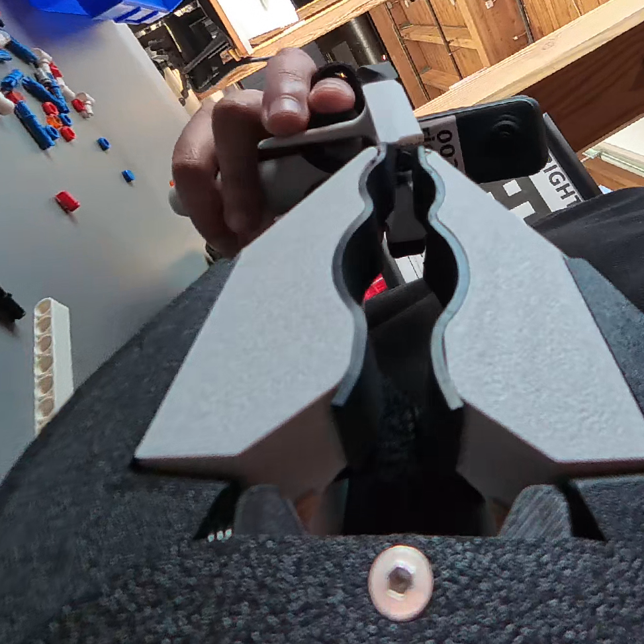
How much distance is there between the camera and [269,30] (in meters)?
3.643

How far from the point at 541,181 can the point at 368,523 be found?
0.556 meters

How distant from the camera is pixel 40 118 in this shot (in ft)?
0.926

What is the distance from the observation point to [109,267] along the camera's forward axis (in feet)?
0.908

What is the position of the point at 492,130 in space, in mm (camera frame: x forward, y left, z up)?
(271, -95, 106)

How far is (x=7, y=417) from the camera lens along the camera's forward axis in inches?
7.12

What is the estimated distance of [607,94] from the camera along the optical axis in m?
0.779

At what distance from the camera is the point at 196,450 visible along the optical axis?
7.3 cm

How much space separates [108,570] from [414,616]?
0.031 metres

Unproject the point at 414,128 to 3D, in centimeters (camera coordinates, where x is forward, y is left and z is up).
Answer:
(15.5, -2.9, 6.0)

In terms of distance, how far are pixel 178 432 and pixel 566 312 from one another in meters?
0.059

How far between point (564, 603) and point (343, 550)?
0.069ft

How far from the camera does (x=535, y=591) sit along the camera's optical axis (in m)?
0.053

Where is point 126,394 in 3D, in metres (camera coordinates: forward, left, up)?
(0.080, 0.025, -0.008)

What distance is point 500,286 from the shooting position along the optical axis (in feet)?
0.287

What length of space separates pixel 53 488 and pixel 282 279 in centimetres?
4.1

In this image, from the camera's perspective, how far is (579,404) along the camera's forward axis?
0.070 meters
